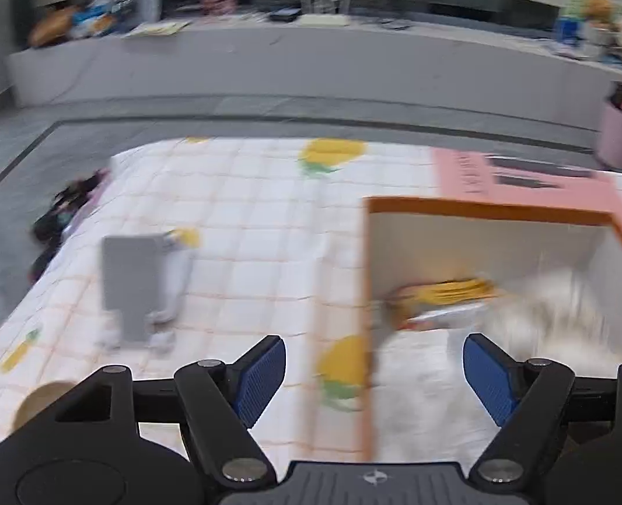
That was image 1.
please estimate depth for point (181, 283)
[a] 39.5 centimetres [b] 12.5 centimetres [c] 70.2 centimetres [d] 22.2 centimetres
a
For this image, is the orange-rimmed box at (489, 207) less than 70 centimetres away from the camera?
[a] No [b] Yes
b
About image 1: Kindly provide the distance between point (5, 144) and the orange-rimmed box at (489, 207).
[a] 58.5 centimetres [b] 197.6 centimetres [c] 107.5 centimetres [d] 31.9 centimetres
b
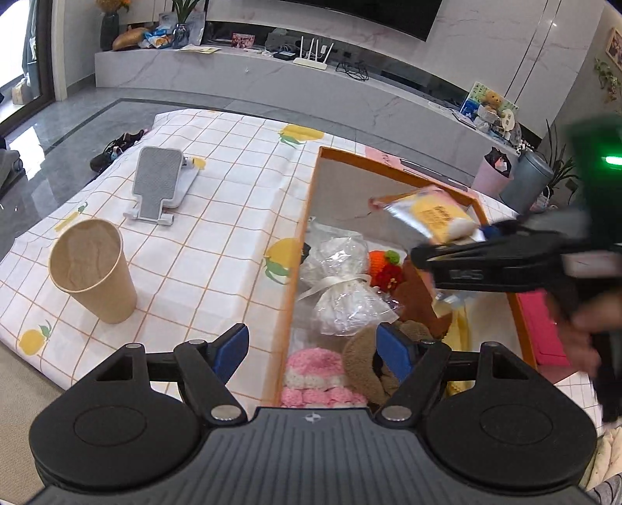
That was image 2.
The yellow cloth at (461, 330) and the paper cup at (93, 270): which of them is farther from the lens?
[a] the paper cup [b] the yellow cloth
b
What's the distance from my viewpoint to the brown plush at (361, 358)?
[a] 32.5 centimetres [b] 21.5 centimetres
b
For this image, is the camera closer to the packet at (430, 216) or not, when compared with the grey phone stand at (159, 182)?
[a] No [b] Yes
b
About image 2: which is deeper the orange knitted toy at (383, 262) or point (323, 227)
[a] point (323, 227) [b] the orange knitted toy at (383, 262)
a
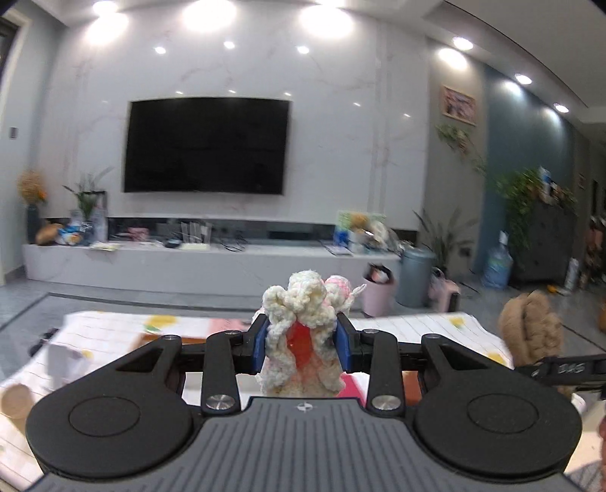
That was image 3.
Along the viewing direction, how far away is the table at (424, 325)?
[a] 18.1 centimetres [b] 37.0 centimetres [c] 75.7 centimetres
c
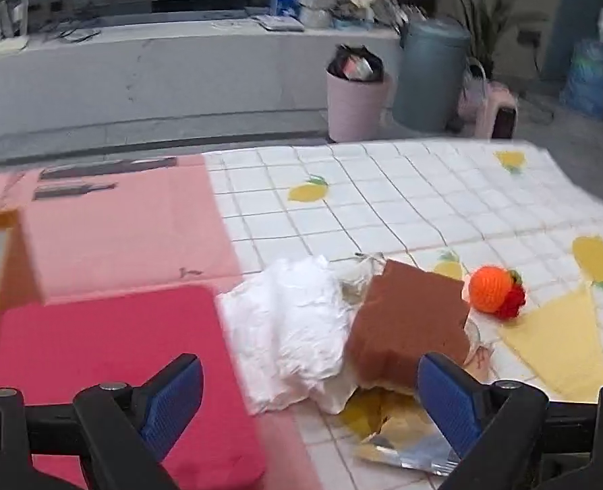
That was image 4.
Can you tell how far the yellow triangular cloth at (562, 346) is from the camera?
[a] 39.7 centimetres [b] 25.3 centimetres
a
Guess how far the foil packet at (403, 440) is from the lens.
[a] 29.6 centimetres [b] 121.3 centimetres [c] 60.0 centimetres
a
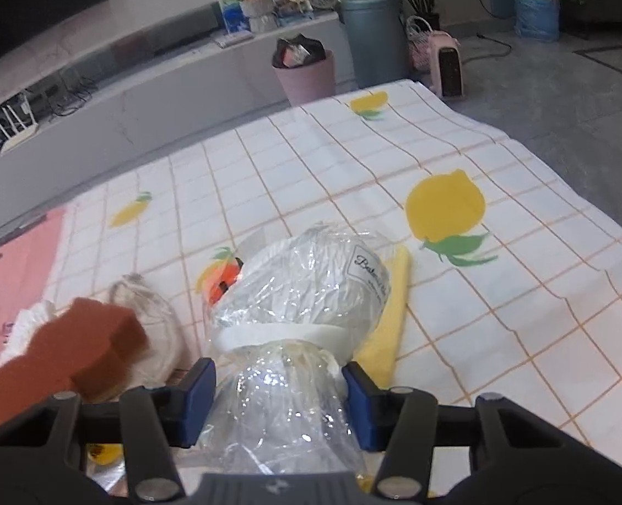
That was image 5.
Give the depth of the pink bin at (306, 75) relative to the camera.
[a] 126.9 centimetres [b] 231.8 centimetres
a
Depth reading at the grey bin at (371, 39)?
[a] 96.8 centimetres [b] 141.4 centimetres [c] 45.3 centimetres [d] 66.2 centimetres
b
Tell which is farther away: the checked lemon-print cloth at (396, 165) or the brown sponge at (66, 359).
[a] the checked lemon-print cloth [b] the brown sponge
a
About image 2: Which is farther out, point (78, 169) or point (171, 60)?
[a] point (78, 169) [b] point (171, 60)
b
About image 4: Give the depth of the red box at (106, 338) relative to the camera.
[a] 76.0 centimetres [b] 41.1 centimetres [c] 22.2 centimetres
c
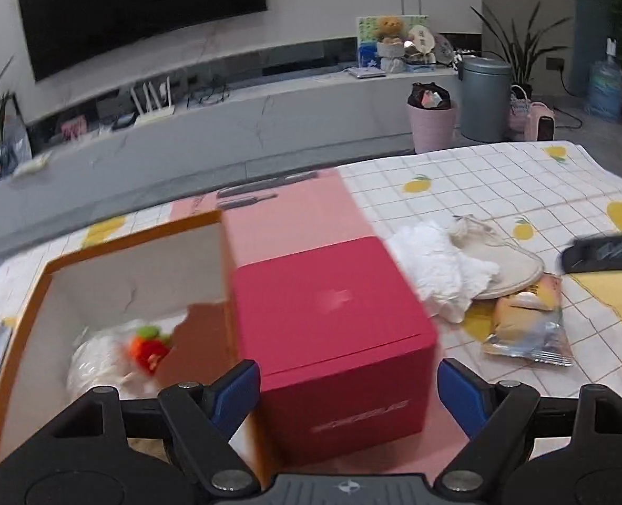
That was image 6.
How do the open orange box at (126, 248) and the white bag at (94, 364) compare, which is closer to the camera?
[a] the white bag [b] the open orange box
a
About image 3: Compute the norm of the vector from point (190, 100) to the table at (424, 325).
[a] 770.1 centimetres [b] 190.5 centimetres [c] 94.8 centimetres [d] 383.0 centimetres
b
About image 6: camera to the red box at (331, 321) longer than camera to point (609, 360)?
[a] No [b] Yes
a
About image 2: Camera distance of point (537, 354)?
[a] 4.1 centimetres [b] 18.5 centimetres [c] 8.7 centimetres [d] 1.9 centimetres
b
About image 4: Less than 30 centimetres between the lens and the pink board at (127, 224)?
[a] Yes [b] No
b
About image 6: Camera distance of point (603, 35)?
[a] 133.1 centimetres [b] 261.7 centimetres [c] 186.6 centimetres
c
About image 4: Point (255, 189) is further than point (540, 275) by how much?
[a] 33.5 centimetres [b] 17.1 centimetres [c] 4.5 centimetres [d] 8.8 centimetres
d
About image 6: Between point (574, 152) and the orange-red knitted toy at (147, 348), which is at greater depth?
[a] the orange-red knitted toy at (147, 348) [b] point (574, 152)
b
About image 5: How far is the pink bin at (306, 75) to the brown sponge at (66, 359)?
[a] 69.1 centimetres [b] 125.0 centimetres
b
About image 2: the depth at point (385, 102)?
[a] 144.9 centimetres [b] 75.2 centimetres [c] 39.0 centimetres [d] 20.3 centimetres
a
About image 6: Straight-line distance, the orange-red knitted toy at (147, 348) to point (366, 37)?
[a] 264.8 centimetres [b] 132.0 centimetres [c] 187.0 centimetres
c
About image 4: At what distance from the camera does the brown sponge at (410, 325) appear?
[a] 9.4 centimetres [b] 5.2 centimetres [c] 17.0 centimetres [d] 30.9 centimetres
d
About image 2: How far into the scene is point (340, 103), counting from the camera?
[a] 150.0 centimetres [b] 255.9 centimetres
a
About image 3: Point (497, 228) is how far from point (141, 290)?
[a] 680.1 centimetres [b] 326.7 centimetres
b
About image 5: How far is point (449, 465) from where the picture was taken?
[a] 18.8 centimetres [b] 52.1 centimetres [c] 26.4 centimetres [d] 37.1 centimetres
a
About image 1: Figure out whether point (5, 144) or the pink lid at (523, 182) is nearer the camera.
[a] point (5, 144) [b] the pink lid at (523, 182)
b
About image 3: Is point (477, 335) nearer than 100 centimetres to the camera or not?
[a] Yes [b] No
a
